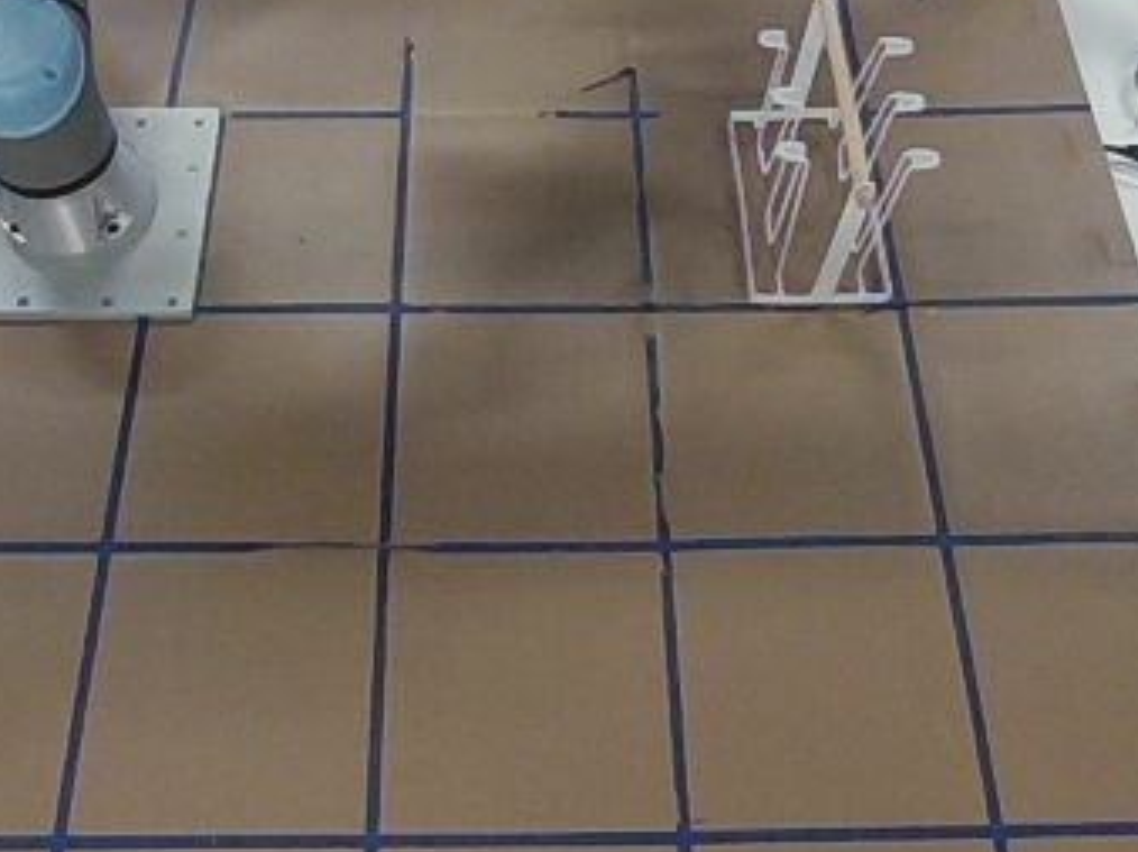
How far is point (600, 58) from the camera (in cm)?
134.4
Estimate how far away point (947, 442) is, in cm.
110.9
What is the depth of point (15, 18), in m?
1.042
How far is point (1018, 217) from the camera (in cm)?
123.0
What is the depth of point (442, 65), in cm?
134.2
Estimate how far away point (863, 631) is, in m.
1.026
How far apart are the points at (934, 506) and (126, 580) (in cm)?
69.7
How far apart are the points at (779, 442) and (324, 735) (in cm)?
46.6
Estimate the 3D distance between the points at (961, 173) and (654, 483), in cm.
47.5
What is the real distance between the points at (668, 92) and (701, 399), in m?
0.366
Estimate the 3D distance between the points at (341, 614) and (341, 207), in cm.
42.4
